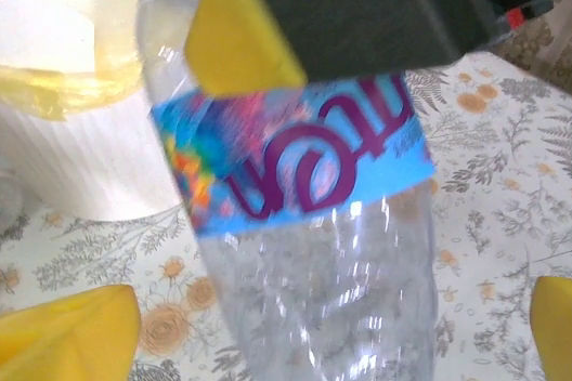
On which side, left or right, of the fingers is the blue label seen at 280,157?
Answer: left
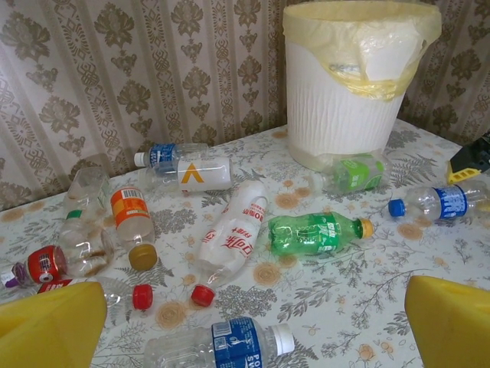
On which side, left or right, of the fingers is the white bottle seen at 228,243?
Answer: left
